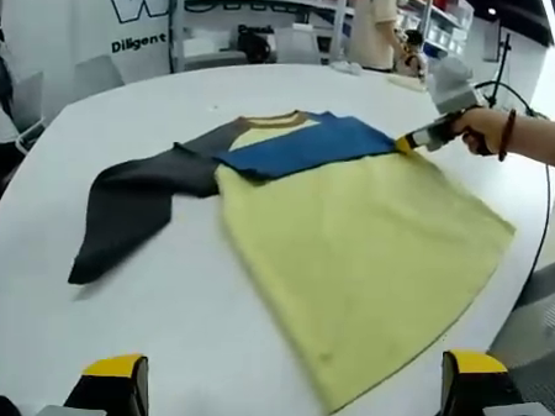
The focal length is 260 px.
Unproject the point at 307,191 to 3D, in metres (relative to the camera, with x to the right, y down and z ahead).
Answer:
(0.034, -0.018, 0.296)

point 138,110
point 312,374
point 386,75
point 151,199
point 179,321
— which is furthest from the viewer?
point 386,75

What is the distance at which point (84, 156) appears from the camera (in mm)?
372

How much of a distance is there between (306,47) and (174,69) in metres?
1.22

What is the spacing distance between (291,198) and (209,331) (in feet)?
0.55

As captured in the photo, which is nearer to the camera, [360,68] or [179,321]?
[179,321]

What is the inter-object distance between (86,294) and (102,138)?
37.4cm

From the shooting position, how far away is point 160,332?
0.16 m

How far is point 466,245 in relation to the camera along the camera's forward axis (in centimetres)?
24.6

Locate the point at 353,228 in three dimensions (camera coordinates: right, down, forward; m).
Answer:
(0.076, 0.020, 0.254)

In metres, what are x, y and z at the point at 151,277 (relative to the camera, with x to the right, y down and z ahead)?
(-0.108, 0.055, 0.197)

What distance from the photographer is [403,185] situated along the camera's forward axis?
32.8 cm

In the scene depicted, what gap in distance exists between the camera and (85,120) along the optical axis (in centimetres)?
53.8

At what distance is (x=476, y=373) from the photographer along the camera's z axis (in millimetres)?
60

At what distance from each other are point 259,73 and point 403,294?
2.979 ft

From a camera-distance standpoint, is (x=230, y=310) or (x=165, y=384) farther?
(x=230, y=310)

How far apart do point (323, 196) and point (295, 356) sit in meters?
0.18

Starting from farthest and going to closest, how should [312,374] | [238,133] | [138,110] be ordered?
1. [138,110]
2. [238,133]
3. [312,374]

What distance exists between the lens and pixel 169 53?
206.5 centimetres

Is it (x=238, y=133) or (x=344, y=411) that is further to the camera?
(x=238, y=133)

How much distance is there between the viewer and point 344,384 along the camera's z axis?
137mm

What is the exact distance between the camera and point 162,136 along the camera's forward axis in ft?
1.35

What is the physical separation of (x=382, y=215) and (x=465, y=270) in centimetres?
11.3
